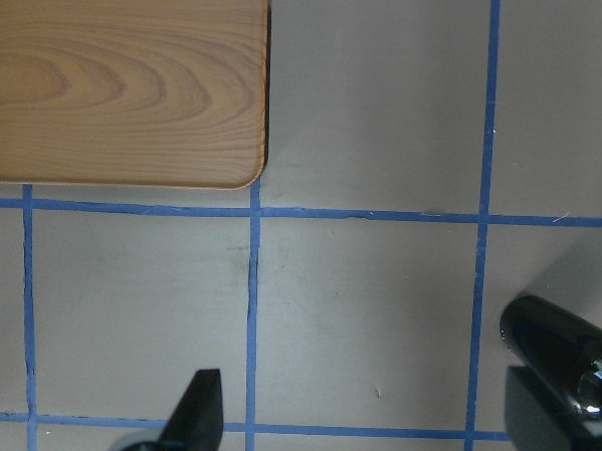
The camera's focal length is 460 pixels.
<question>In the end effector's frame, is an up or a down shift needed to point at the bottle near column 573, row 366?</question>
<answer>Down.</answer>
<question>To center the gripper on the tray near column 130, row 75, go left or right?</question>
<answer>Left.</answer>
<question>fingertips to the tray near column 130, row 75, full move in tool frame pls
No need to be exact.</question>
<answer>21 cm to the left, 16 cm up and 34 cm forward.</answer>
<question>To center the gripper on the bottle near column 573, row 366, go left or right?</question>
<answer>Right.</answer>
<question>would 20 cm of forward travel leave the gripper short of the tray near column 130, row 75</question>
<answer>Yes.</answer>
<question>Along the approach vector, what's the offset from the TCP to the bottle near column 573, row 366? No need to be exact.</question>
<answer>~19 cm.</answer>
